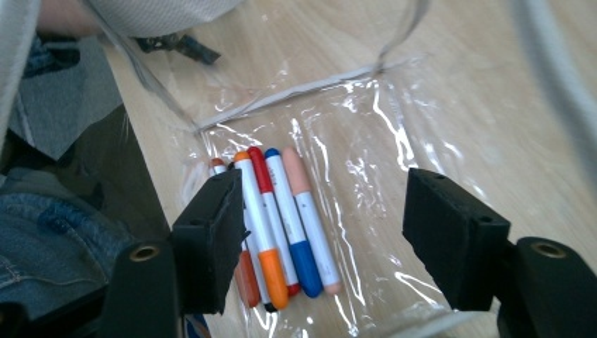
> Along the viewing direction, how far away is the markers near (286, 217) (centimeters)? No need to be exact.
26
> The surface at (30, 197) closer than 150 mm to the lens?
No
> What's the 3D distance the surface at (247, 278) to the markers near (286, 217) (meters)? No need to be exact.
0.06
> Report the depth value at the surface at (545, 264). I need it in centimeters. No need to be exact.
6
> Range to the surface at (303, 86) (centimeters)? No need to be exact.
31
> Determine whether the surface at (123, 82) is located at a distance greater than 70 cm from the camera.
No
